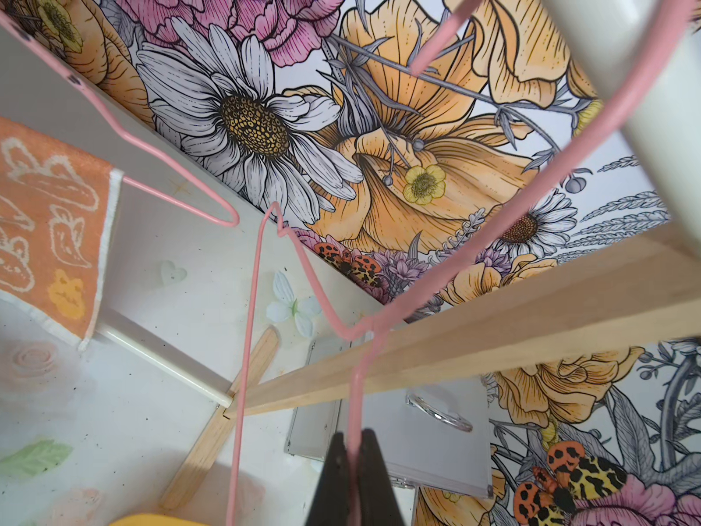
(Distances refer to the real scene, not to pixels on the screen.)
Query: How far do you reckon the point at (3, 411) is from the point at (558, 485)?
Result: 66.1 centimetres
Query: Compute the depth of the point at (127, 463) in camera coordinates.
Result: 31.4 centimetres
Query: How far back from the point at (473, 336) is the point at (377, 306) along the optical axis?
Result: 51.0 centimetres
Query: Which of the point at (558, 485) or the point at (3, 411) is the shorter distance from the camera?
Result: The point at (3, 411)
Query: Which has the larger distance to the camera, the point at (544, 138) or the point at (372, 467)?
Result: The point at (544, 138)
